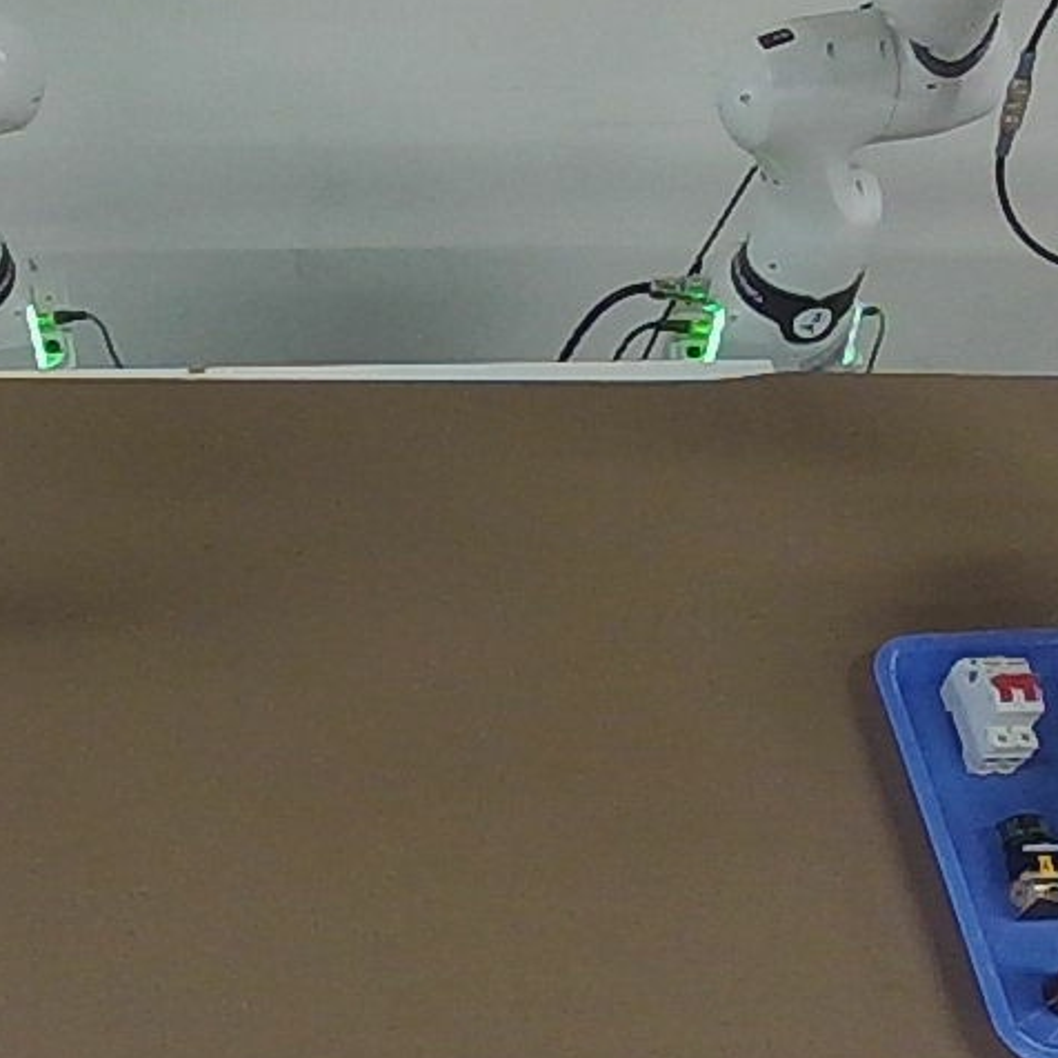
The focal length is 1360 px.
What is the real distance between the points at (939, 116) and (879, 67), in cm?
8.1
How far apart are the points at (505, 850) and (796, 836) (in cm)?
21.1
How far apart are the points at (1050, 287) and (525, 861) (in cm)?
153.0
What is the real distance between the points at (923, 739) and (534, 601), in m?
0.310
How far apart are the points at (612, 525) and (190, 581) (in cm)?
35.6
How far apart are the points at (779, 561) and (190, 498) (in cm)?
49.6
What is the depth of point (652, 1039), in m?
0.892
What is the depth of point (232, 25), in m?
1.623
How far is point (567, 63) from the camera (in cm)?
168.7
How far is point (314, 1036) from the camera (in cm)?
88.6
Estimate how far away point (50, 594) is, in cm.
109.9
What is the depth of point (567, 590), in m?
1.106
